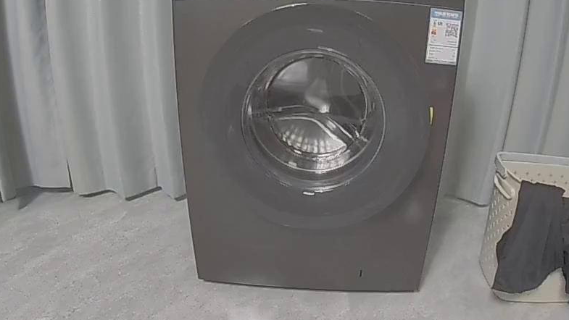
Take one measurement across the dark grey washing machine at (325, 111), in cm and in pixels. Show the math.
Actual size ~ 57.9 cm
Edge pixels: (178, 106), (450, 116)
Size in the image = sqrt((450 - 178)**2 + (116 - 106)**2) = 272 px
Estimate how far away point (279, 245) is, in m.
0.90
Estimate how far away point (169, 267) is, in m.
1.03
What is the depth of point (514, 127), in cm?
136.2
